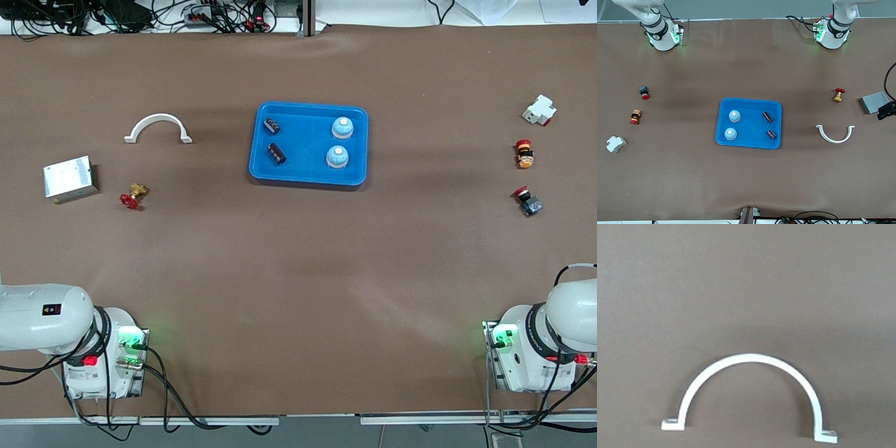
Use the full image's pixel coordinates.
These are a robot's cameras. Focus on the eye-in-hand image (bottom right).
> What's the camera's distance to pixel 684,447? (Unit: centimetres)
52.0
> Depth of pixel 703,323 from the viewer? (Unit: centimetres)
51.3
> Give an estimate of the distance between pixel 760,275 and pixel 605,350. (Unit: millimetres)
196
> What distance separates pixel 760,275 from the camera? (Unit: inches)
20.2
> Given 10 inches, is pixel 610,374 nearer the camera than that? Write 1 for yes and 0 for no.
0
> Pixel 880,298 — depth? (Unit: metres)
0.524
